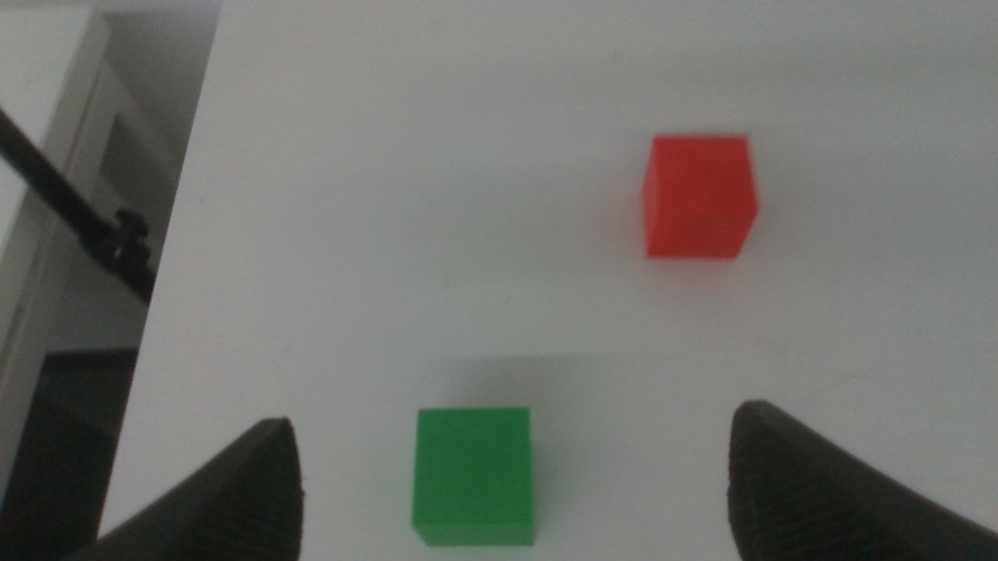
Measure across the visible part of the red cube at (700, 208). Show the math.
True size ≈ 7.0 cm
Endpoints: (700, 134), (700, 259)
Size in the image = 259 - 134 = 125 px
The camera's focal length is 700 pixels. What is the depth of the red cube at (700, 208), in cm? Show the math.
Distance = focal length * true size / size in the image = 700 * 7.0 / 125 = 39.2 cm
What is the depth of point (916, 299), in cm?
38.0
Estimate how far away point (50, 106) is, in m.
0.494
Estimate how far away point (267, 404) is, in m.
0.376
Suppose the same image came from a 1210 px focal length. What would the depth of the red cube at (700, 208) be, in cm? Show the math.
Distance = focal length * true size / size in the image = 1210 * 7.0 / 125 = 67.8 cm
